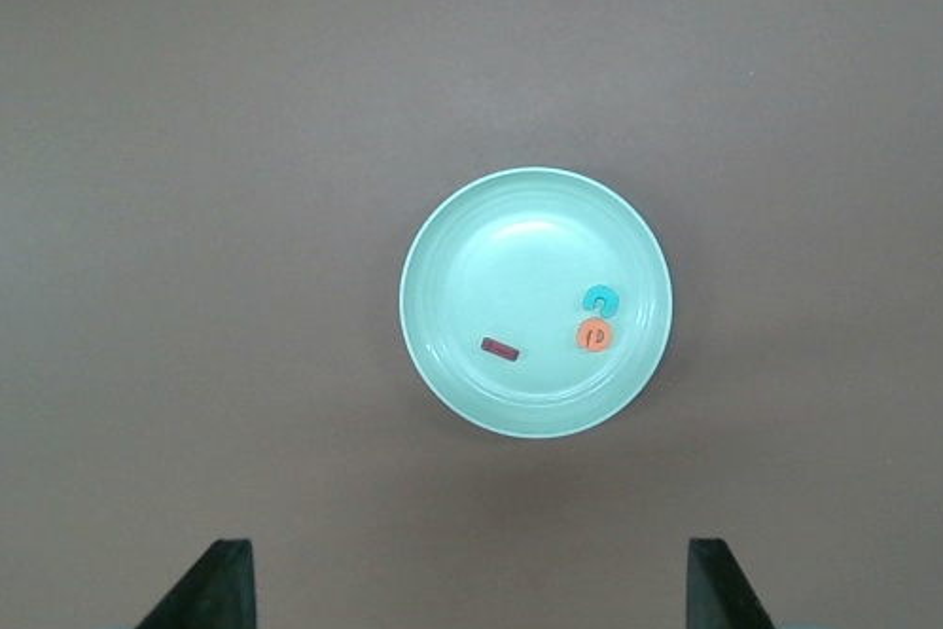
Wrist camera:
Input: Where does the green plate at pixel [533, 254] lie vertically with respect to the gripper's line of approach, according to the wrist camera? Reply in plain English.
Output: Offset is 45mm up.
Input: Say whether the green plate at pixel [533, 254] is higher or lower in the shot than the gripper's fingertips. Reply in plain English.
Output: The green plate at pixel [533, 254] is higher in the shot.
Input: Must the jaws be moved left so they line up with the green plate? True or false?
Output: false
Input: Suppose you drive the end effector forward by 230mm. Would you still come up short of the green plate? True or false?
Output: true
